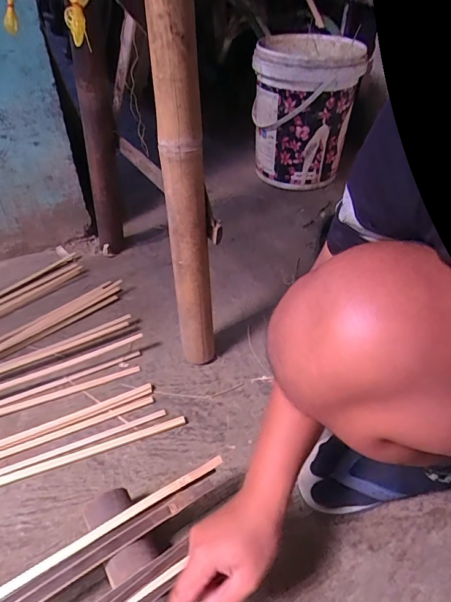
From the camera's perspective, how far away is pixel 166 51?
0.464 meters

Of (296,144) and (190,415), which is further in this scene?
(296,144)

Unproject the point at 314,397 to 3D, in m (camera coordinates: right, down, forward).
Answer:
(0.063, 0.068, 0.288)

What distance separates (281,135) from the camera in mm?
1185

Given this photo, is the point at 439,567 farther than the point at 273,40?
No

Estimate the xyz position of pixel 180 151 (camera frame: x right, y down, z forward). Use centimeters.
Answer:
(-5.8, -19.2, 52.4)

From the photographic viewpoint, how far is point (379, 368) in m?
0.245

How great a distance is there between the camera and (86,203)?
1032 mm

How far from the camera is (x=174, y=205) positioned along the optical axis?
57.8cm

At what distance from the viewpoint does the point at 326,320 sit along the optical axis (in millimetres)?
260

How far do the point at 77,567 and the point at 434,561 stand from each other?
450mm

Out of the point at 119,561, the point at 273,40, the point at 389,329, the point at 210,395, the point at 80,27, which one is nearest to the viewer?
the point at 389,329

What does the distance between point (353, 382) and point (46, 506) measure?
532mm

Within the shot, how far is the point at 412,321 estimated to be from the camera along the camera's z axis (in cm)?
24.2

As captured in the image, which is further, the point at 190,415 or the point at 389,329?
the point at 190,415

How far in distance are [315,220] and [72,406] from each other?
0.807m

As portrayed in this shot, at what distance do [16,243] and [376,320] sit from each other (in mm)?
956

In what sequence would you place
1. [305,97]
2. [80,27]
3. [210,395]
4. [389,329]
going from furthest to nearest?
[305,97] → [210,395] → [80,27] → [389,329]

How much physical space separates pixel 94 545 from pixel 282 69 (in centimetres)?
111.3

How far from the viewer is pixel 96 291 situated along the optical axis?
2.950 feet

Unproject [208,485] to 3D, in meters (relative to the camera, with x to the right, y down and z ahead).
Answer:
(-0.023, 0.245, 0.542)

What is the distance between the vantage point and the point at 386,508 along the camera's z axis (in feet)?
1.899

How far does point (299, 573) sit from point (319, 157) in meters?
1.072
